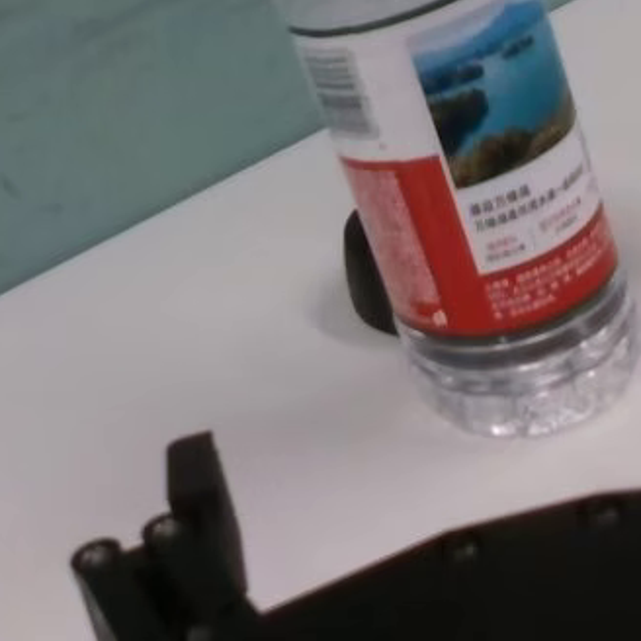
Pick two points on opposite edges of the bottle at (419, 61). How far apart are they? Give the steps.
Real span ~ 5.8 cm
Endpoints: (314, 92), (547, 24)
Span in pixels = sqrt((547 - 314)**2 + (92 - 24)**2) = 243 px
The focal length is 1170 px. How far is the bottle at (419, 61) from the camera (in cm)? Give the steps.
Depth = focal length * real span / span in pixels = 1170 * 5.8 / 243 = 27.9 cm
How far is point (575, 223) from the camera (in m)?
0.297
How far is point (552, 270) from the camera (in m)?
0.296
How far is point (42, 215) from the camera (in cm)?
56.9
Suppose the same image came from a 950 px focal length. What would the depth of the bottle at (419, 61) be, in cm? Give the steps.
Depth = focal length * real span / span in pixels = 950 * 5.8 / 243 = 22.7 cm
